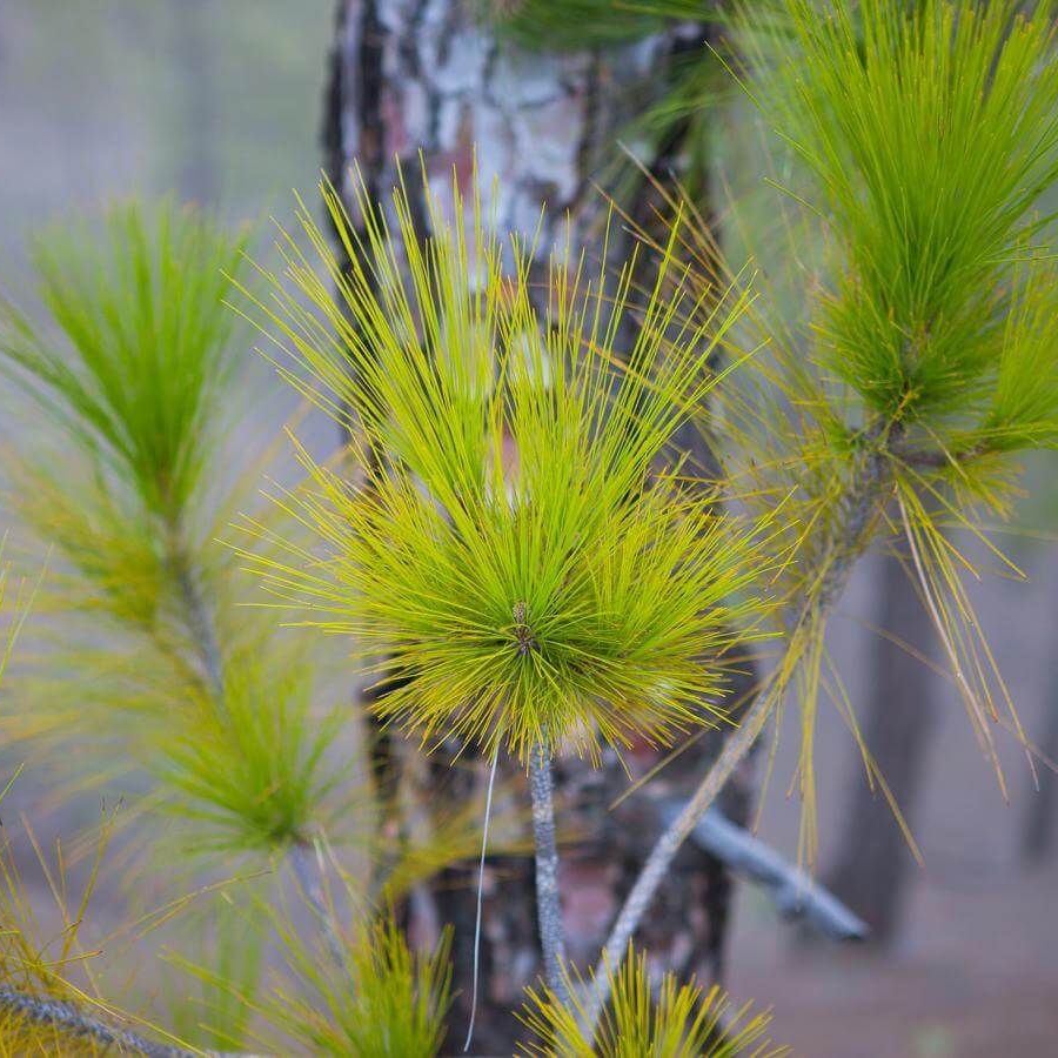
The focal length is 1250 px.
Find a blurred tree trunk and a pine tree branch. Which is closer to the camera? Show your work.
Blurred tree trunk: at (891, 751), depth: about 299.0 cm
Pine tree branch: at (767, 701), depth: about 57.9 cm
Compare the depths: 57.9 < 299.0
Closer to the camera: pine tree branch
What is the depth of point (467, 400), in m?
0.488
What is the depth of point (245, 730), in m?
0.692
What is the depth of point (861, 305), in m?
0.542
